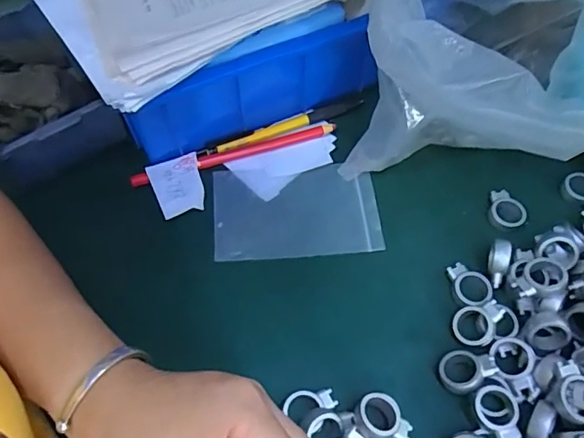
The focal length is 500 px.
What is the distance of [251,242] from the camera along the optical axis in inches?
14.38

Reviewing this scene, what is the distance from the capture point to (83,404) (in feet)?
0.73

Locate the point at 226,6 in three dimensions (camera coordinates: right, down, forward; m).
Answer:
(-0.044, -0.144, 0.335)

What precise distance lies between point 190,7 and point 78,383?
25.4cm

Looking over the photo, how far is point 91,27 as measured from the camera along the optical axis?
14.56 inches

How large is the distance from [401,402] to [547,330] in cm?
10.7

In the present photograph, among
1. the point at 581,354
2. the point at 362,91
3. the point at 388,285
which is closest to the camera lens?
the point at 581,354

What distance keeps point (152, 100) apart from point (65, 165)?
4.97 inches

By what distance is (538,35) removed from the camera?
376 millimetres

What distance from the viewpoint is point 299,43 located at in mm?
353

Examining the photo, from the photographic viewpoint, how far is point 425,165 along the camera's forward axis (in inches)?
15.90

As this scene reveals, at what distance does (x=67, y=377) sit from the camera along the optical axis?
0.749 feet

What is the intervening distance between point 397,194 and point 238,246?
131 mm

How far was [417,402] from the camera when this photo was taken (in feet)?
1.03

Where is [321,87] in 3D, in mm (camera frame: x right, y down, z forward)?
(24, -107, 404)

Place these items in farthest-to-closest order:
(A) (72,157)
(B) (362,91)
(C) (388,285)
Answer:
(B) (362,91), (A) (72,157), (C) (388,285)

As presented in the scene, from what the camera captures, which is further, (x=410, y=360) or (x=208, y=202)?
(x=208, y=202)

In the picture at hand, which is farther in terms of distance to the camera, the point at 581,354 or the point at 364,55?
the point at 364,55

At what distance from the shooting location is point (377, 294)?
1.177ft

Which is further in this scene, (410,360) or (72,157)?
(72,157)

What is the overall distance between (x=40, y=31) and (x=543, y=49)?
1.392 ft

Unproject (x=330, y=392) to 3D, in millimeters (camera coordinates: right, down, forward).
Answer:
(24, 108, 310)

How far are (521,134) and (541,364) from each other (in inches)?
5.58
